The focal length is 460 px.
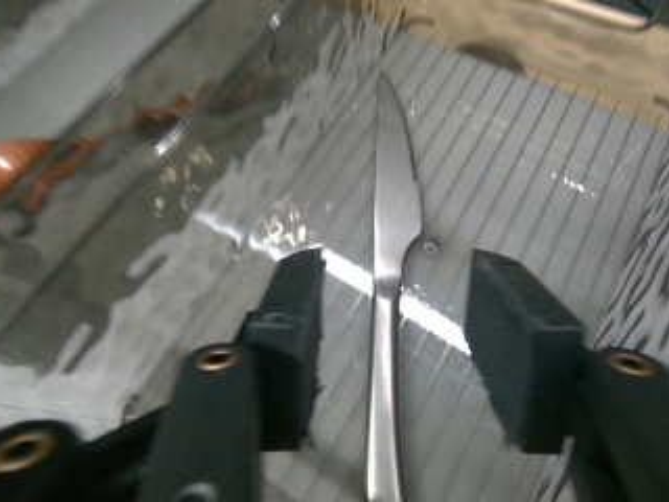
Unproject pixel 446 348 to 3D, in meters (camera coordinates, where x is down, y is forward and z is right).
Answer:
(0.039, 0.179, 0.045)

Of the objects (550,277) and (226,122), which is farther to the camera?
(550,277)

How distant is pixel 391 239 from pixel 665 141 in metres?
0.140

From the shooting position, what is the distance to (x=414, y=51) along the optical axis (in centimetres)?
24.5

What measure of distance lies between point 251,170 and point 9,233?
8.5 cm

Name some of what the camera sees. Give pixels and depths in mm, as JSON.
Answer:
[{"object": "knife", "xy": [387, 314], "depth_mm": 182}]

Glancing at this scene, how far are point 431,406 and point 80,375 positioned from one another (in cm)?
12.5

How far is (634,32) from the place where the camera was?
0.677ft

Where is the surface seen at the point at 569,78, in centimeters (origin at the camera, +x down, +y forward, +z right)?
(-8.7, 22.5, 11.9)

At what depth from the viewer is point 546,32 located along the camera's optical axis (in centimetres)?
22.2

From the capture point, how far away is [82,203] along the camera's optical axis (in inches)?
6.34

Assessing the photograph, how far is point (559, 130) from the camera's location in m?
0.216

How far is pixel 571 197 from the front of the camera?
200 mm

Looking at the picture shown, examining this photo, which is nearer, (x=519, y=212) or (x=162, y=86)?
(x=162, y=86)

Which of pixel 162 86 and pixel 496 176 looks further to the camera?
pixel 496 176

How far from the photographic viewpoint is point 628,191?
0.199 meters

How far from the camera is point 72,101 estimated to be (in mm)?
253
